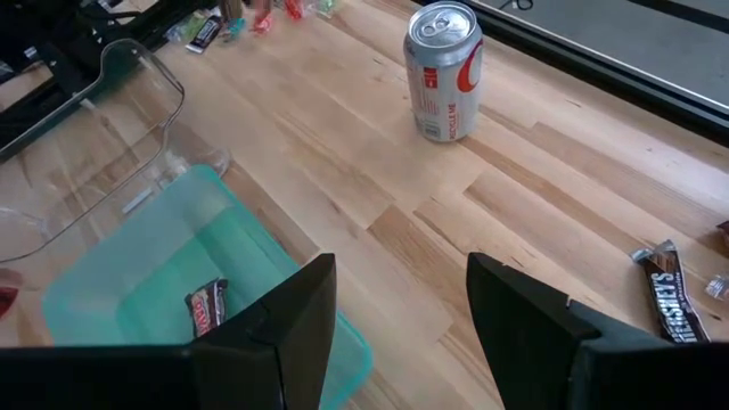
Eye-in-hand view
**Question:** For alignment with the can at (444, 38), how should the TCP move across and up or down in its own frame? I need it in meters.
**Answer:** 0.046 m to the right, 0.077 m up

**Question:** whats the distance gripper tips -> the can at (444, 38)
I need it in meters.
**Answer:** Roughly 0.238 m

